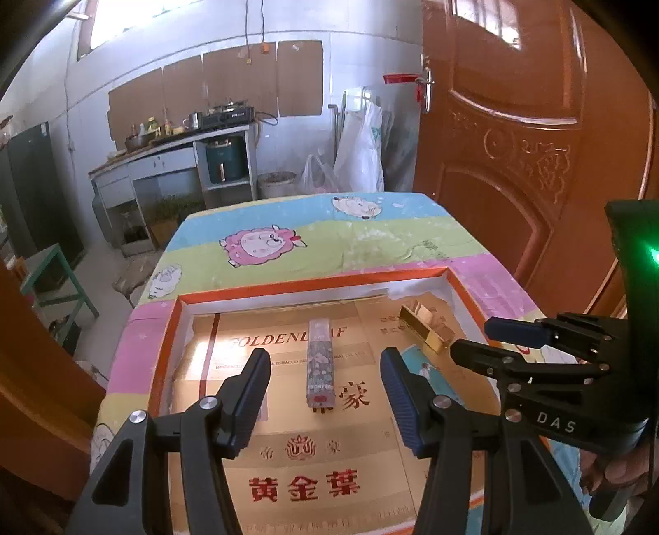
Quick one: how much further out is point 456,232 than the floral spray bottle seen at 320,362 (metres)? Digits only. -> 0.22
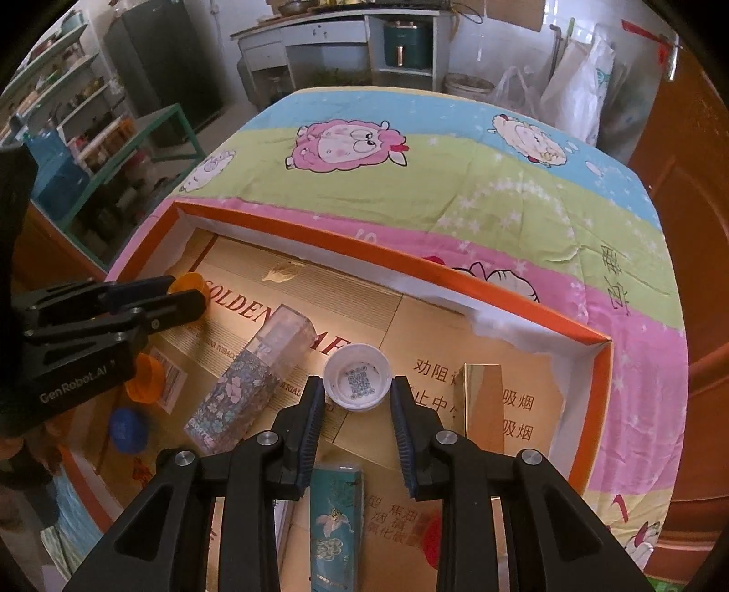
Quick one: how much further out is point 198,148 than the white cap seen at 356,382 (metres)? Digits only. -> 1.02
